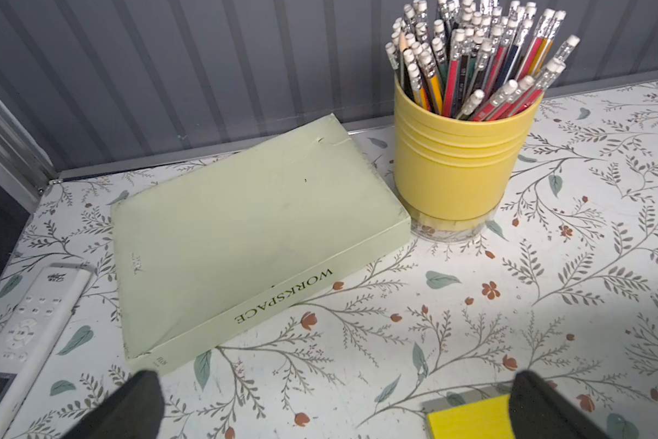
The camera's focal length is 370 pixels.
**Question:** how far is the pale green book at column 252, row 239 off the gripper centerline, left or right? A rough figure will do.
**Answer:** left by 8 centimeters

**Question:** So how far away from us is the pale green book at column 252, row 239 in this picture? A rough figure will do.
**Answer:** 35 centimeters

**Question:** How far across, left or right, is the yellow pencil cup at column 456, row 170 from the jaws? A rough figure will do.
**Answer:** right by 10 centimeters

**Question:** What depth would a depth sensor at the camera report for the yellow pencil cup at column 456, row 170? A rough figure will do.
**Answer:** 30 centimeters

